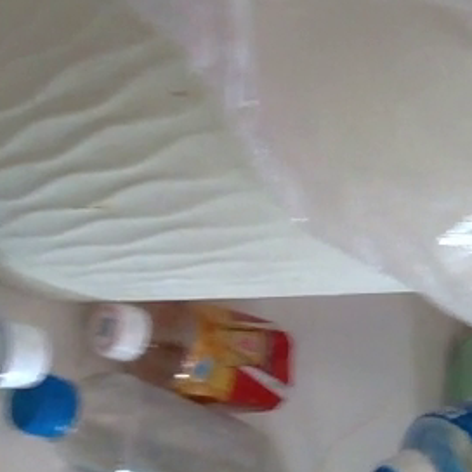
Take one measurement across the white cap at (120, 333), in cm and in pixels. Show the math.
True size ~ 3.4 cm
Edges: (89, 333), (150, 333)
Size in pixels = 150 - 89 = 61 px
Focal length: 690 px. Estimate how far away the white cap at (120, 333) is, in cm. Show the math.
Depth = focal length * true size / size in pixels = 690 * 3.4 / 61 = 38.5 cm
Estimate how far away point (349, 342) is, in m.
0.599
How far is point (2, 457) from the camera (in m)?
0.344
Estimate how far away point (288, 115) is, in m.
0.151
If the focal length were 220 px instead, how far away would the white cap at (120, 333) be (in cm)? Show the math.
Depth = focal length * true size / size in pixels = 220 * 3.4 / 61 = 12.3 cm
